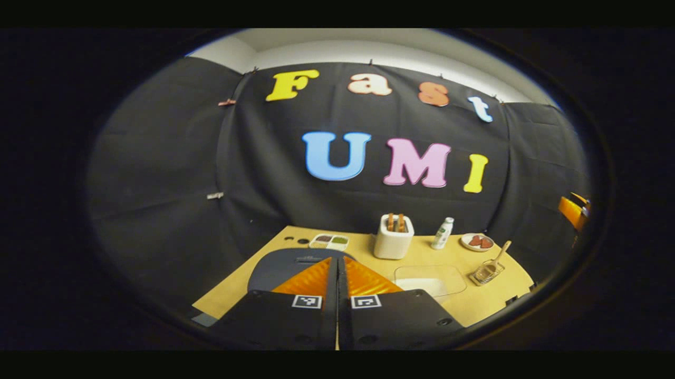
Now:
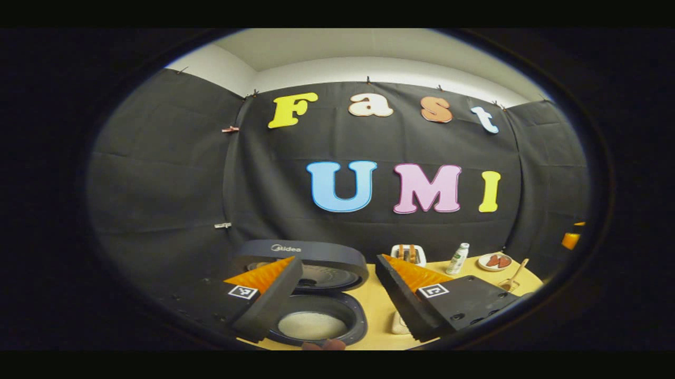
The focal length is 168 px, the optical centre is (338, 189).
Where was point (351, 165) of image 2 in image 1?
[346, 136]
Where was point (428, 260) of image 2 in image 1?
[415, 232]
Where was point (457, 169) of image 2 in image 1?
[447, 148]
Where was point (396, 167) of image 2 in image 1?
[389, 141]
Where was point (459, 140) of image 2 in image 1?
[452, 123]
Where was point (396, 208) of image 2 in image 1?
[386, 179]
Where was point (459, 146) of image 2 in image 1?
[451, 128]
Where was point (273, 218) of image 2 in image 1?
[267, 186]
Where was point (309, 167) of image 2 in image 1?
[304, 137]
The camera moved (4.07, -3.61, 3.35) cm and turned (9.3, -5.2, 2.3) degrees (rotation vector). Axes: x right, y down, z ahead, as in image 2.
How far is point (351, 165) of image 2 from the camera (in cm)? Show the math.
Same point in image 1: (346, 136)
Lens distortion: too large to triangulate
Depth ≈ 76.8 cm
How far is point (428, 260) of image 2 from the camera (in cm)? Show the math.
Same point in image 1: (415, 232)
Lens distortion: too large to triangulate
Depth ≈ 73.1 cm
